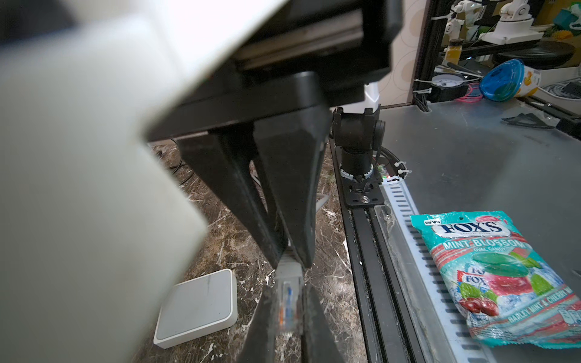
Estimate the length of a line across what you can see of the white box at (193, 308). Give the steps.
True size ≈ 7.6 cm
Opposite edges: (184, 281), (203, 335)
Apparent size = √((203 - 184)² + (335 - 281)²) = 57 px
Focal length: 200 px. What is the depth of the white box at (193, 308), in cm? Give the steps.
Depth = focal length · true size / apparent size = 200 · 7.6 / 57 = 26.7 cm
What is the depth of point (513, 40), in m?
0.835
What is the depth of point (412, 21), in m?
0.542
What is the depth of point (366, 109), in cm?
33.2
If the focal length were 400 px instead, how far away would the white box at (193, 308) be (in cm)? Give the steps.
Depth = focal length · true size / apparent size = 400 · 7.6 / 57 = 53.3 cm
